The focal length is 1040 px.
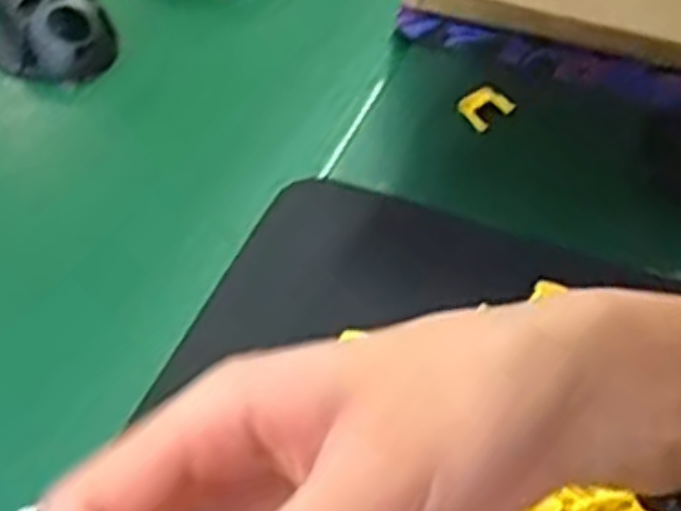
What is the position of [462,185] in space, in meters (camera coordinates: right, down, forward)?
(0.068, -0.039, 0.576)

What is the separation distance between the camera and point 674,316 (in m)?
0.30

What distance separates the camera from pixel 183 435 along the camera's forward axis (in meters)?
0.25

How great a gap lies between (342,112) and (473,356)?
0.42 meters

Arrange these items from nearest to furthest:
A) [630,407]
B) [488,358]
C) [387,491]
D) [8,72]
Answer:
1. [387,491]
2. [488,358]
3. [630,407]
4. [8,72]

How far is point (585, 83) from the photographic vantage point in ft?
2.08

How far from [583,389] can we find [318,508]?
9.1 cm

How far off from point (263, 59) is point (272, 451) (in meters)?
0.46

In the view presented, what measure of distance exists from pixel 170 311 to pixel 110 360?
0.175ft

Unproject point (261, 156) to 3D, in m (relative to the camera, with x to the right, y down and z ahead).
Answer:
(-0.049, -0.063, 0.661)

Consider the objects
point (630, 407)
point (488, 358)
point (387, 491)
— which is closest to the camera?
point (387, 491)

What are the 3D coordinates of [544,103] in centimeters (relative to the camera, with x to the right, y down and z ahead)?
(12.4, -9.2, 62.3)

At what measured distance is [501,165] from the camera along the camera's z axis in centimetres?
58.6

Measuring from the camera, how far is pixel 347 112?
0.67 meters

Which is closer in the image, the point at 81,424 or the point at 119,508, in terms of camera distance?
the point at 119,508

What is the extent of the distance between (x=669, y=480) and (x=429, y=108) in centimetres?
35.5

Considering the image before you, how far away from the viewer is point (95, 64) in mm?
659

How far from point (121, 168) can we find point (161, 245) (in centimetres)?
5.5

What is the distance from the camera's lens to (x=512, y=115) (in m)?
0.62

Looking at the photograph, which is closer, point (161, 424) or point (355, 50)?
point (161, 424)

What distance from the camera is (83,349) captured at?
0.71 metres

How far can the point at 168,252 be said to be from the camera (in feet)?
2.24

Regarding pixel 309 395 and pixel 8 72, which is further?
pixel 8 72
